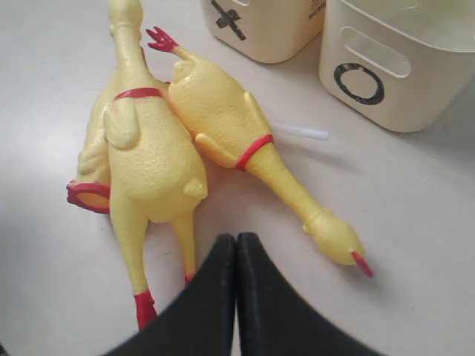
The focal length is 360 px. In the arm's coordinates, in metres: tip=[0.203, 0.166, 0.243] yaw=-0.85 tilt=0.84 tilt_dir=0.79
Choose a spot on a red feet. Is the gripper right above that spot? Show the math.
Red feet: pixel (165, 44)
Spot straight below the gripper: (251, 321)
Error right in the image ≈ -0.102 m
Error up in the image ≈ 0.312 m
Image right, in the arm's axes = (cos(yaw), sin(yaw)) = (cos(-0.85), sin(-0.85)) = (0.660, -0.751)
Image up, in the arm's axes = (-sin(yaw), cos(yaw)) = (0.751, 0.660)
Move = error right · image right + error up · image up = -0.102 · (0.660, -0.751) + 0.312 · (0.751, 0.660) = (0.167, 0.283) m
Target = tip + move = (0.203, 0.166) + (0.167, 0.283) = (0.370, 0.449) m
Distance to move = √(0.167² + 0.283²) = 0.329 m
Lined up (within 0.02 m)? 0.329 ≥ 0.02, so no
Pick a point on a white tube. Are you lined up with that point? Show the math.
White tube: pixel (292, 130)
Spot straight below the gripper: (251, 321)
Error right in the image ≈ 0.052 m
Error up in the image ≈ 0.214 m
Image right, in the arm's axes = (cos(yaw), sin(yaw)) = (cos(-0.85), sin(-0.85)) = (0.660, -0.751)
Image up, in the arm's axes = (-sin(yaw), cos(yaw)) = (0.751, 0.660)
Move = error right · image right + error up · image up = 0.052 · (0.660, -0.751) + 0.214 · (0.751, 0.660) = (0.195, 0.102) m
Target = tip + move = (0.203, 0.166) + (0.195, 0.102) = (0.398, 0.268) m
Distance to move = √(0.195² + 0.102²) = 0.220 m
Lined up (within 0.02 m)? 0.220 ≥ 0.02, so no
